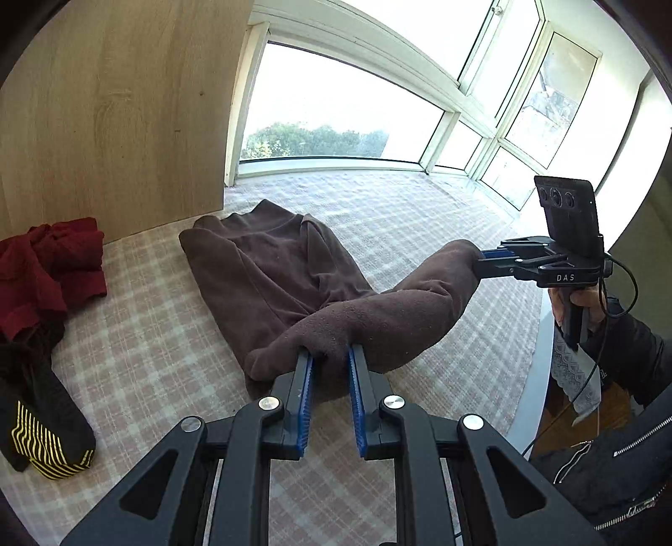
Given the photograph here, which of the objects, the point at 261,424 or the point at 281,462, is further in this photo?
the point at 281,462

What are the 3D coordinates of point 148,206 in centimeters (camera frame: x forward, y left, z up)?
(28.9, 26.3, 10.9)

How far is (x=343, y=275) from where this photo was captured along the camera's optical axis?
0.346 meters

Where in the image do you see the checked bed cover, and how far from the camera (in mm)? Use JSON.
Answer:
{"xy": [138, 337], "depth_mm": 215}

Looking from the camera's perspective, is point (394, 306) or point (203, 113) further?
point (203, 113)

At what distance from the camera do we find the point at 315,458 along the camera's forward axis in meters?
0.217

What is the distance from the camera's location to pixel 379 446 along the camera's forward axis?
67mm

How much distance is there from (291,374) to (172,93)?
35.0cm

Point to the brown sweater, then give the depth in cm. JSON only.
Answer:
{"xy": [273, 269], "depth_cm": 32.7}

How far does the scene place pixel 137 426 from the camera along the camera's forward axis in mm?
161

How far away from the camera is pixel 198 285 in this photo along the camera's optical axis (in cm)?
28.5

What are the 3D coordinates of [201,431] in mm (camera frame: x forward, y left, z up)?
(64, 41, -47)

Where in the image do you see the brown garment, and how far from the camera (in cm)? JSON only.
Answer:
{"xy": [391, 318], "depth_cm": 14.6}

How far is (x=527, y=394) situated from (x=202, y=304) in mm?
541

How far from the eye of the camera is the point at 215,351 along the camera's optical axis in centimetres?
24.0

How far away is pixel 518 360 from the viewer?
0.391 metres

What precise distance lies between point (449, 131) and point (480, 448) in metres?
1.033

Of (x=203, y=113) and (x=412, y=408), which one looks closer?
(x=412, y=408)

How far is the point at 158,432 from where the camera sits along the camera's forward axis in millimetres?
169

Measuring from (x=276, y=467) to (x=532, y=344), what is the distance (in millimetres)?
554
